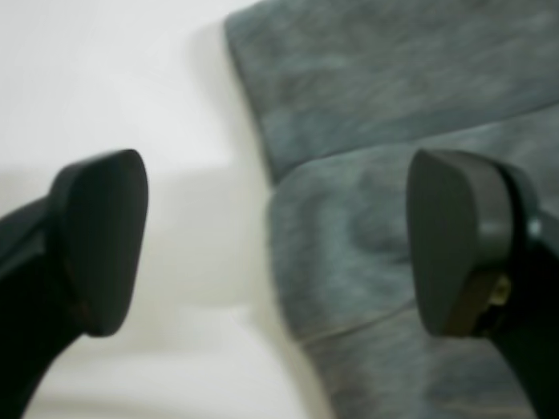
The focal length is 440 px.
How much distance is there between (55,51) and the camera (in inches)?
8.09

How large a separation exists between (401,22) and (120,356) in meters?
0.202

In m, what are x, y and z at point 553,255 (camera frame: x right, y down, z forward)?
(0.042, 0.007, 0.066)

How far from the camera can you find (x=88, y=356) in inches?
9.11

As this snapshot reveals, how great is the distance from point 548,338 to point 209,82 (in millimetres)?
155

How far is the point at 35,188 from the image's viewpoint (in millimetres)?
228

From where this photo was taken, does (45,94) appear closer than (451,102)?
No

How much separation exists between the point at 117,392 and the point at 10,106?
0.511 ft

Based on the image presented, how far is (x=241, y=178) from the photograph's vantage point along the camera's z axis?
18.9 centimetres

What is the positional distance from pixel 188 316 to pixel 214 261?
0.032 m

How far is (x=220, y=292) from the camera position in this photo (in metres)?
0.204

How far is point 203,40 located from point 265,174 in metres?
0.061

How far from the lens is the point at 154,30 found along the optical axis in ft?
0.612

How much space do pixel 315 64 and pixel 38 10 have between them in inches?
5.45

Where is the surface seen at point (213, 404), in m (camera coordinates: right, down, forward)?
(-0.032, 0.095, 0.213)

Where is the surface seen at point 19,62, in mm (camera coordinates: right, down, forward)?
(-127, -72, 213)

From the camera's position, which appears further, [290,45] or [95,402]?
[95,402]

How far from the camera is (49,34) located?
20.5 cm

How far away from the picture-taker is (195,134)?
192 mm

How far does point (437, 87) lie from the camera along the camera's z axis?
5.98 inches

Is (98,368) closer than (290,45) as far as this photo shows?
No
